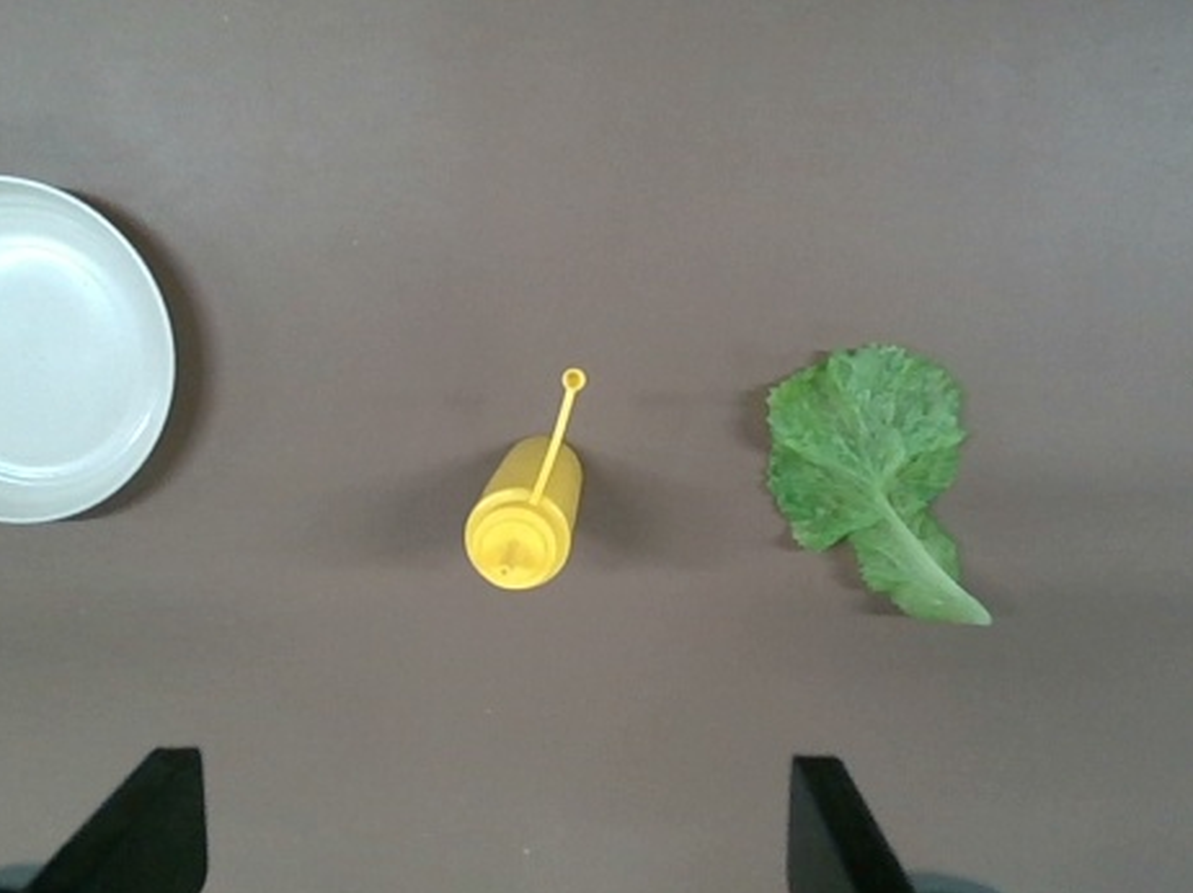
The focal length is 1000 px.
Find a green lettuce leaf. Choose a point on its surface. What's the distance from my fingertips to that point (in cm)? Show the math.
Where the fingertips would meet: pixel (506, 778), depth ~ 16.4 cm
Green lettuce leaf: pixel (866, 471), depth ~ 55.4 cm
Forward = object depth - fingertip depth = 55.4 - 16.4 = 39.0 cm
Right of the fingertips ~ 17.4 cm
Down from the fingertips ~ -2.9 cm
Total distance = sqrt(forward**2 + right**2 + down**2) = sqrt(39.0**2 + 17.4**2 + (-2.9)**2) = 42.8 cm
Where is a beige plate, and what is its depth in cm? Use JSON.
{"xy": [3, 347], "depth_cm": 58.2}
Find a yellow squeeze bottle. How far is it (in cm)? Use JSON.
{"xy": [522, 525], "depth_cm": 43.7}
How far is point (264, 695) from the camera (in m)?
0.62
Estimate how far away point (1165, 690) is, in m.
0.59
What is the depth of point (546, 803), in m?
0.62
